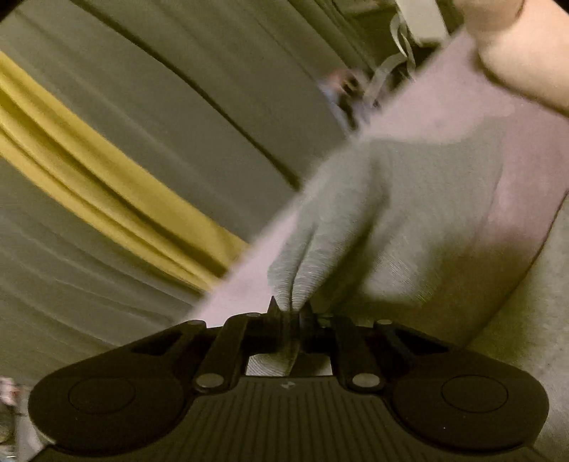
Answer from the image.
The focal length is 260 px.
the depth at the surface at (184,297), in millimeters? Depth: 1036 mm.
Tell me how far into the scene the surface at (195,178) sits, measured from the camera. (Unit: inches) Roughly 31.2 in.
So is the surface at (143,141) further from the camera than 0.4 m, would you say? yes
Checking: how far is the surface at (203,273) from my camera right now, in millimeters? The camera is 1016 mm from the surface at (203,273).
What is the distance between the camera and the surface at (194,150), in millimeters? It's roughly 744 mm from the lens.
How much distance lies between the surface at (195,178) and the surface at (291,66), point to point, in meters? Looks like 0.488 m.
